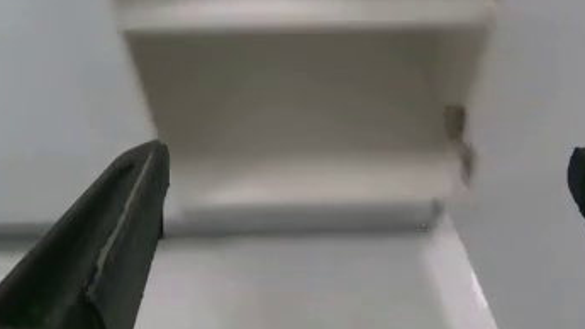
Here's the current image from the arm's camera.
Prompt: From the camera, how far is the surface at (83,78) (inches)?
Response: about 23.4 inches

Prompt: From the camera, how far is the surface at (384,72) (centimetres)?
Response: about 88.4 centimetres

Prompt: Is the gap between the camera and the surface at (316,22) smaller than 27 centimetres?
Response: nope

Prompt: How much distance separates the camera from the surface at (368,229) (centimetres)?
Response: about 84.1 centimetres

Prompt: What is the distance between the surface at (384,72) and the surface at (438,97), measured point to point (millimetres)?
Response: about 117 millimetres

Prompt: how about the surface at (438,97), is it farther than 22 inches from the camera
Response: yep

